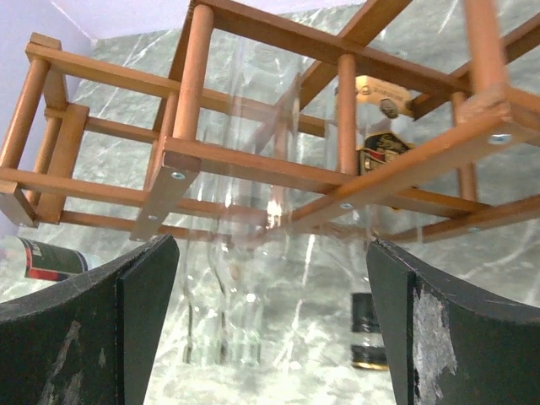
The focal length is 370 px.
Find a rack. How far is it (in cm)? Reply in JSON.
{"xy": [506, 117], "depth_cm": 13.3}
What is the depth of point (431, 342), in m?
0.08
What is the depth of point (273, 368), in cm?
36.8
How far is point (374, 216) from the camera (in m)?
0.27
